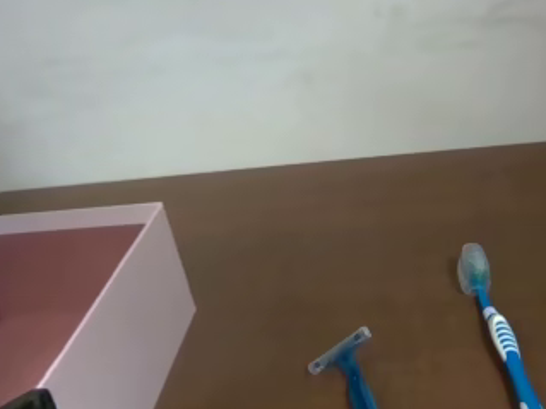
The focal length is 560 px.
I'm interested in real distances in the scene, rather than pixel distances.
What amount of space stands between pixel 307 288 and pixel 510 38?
13.28 inches

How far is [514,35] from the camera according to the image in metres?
0.54

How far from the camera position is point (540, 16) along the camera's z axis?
1.732ft

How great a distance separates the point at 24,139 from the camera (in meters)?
0.69

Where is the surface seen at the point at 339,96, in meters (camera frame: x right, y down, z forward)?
(0.074, -0.117, 0.603)

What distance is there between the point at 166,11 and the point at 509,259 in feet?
1.38

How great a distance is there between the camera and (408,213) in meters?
0.50

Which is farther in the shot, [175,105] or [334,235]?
[175,105]

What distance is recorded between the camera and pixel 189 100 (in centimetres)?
63.4

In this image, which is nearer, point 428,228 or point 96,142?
point 428,228

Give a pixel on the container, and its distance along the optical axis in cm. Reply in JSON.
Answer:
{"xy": [129, 336], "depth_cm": 32.3}

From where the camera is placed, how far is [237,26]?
58.7cm

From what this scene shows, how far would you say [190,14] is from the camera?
0.59m

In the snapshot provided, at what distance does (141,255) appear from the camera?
1.139 feet

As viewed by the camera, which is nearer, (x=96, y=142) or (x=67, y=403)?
(x=67, y=403)

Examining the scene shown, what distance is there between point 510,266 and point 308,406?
0.622 feet

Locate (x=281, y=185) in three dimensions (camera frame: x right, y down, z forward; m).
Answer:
(0.011, -0.020, 0.596)

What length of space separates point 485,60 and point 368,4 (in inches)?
5.26
